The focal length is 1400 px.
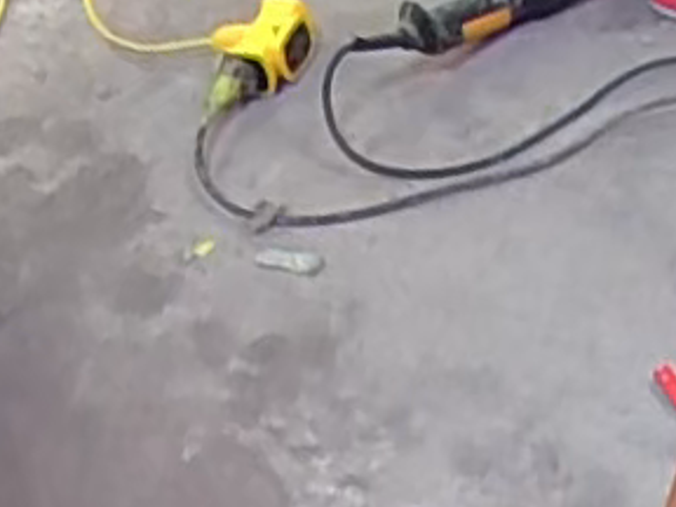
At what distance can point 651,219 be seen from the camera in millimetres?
1013

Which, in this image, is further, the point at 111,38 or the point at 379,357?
the point at 111,38

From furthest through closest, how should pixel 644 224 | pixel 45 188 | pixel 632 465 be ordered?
1. pixel 45 188
2. pixel 644 224
3. pixel 632 465

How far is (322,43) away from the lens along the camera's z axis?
1.190 metres

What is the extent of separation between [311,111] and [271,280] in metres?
0.187

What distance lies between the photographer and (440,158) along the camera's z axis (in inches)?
42.19

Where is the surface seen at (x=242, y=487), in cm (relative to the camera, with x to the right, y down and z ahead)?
(-6.0, 14.8, 89.8)

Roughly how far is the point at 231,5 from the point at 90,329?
411 mm

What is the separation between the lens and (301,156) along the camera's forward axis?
110.4 centimetres

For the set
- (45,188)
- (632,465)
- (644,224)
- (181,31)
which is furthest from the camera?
(181,31)

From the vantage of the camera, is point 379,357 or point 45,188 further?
point 45,188

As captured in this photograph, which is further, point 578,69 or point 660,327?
point 578,69

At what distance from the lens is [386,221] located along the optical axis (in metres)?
1.036

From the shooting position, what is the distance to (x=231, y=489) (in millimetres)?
899

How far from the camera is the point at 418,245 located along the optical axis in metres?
1.015

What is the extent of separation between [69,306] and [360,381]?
9.13 inches

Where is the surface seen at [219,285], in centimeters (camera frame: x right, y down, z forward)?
(-8.6, 2.3, 101.5)

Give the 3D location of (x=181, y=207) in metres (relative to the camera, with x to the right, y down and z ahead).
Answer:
(-0.120, -0.035, 1.075)

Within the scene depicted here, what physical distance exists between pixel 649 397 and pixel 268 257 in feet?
0.967

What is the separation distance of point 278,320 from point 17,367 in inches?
7.41

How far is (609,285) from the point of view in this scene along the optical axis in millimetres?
972

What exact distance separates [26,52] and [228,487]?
1.734ft

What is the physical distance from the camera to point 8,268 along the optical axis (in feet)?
3.493
